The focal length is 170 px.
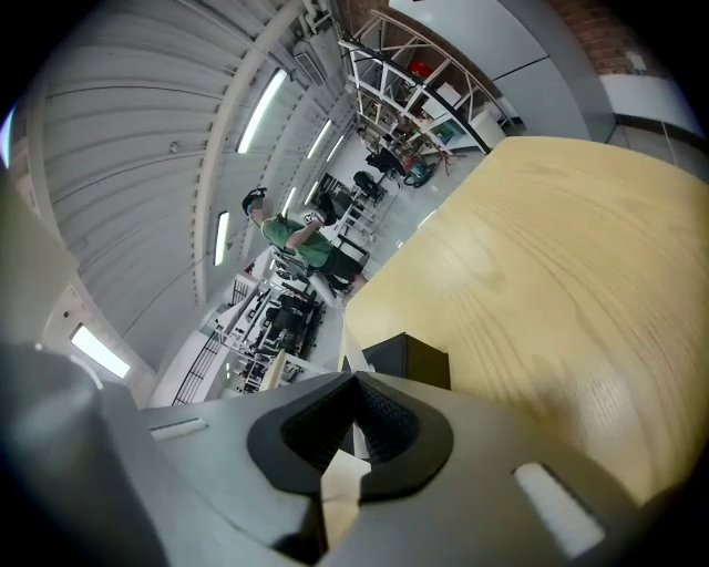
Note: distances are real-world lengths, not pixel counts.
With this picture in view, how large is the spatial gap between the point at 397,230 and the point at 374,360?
8.534 feet

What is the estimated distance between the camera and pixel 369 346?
1.024ft

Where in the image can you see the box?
[407,358]

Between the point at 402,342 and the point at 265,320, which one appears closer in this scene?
the point at 402,342

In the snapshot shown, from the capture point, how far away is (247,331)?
3.267m

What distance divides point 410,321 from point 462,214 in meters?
0.207

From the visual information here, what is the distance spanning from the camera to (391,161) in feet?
10.493

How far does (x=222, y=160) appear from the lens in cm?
156.3

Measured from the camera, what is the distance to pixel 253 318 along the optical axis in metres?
3.519

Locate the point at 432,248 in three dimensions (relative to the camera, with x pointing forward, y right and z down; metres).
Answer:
(0.284, 0.140, -0.070)

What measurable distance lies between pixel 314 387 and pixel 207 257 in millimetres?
3705

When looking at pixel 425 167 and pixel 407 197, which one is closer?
pixel 425 167

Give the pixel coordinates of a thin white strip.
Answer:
(341,478)

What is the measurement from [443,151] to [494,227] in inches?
121.42

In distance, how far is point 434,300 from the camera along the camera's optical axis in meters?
0.225

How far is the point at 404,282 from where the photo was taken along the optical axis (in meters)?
0.309

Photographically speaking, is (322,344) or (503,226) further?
(322,344)

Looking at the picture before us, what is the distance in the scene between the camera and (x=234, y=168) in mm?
2075

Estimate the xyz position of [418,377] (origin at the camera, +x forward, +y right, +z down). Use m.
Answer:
(0.135, 0.056, 0.081)
